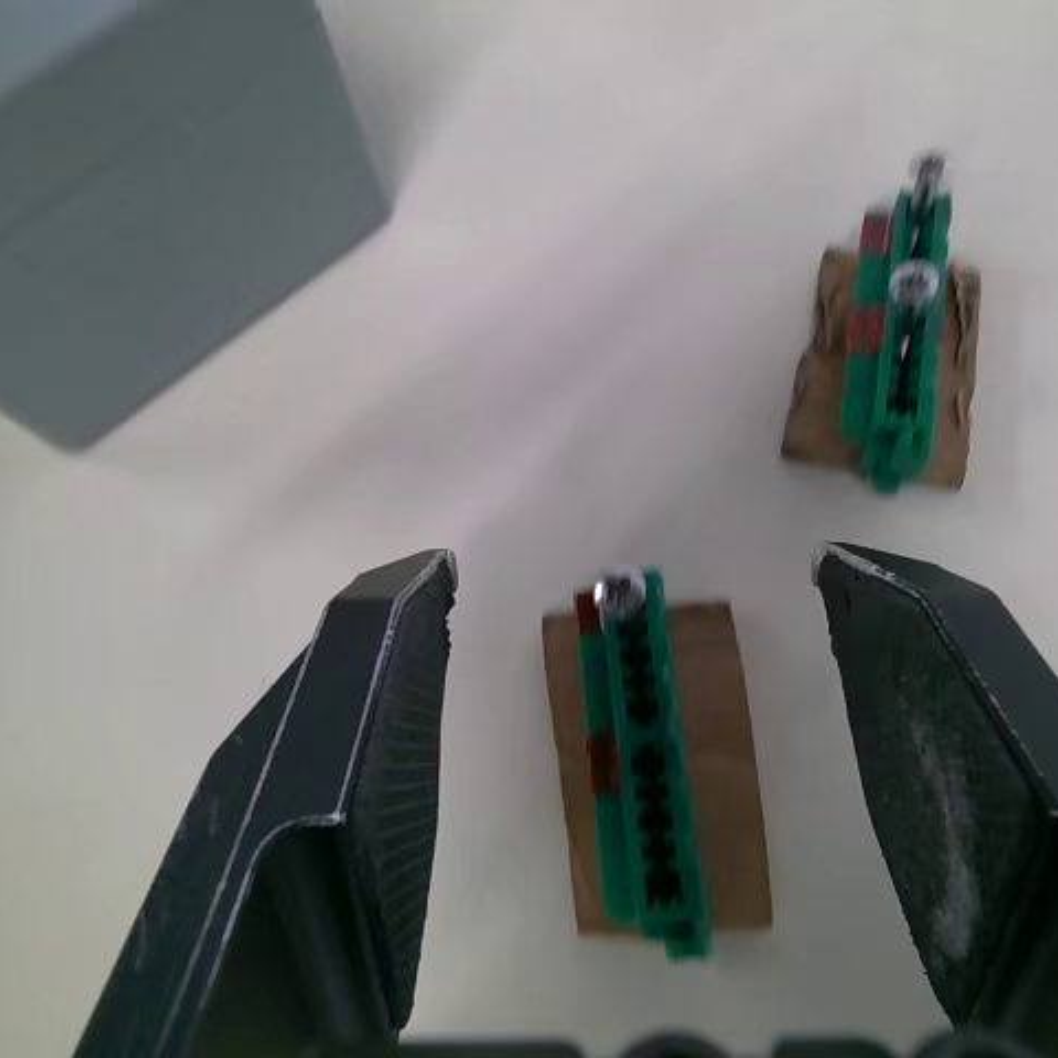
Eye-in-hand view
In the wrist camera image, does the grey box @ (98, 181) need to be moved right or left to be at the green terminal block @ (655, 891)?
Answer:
right
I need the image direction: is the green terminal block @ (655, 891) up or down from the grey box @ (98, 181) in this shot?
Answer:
down
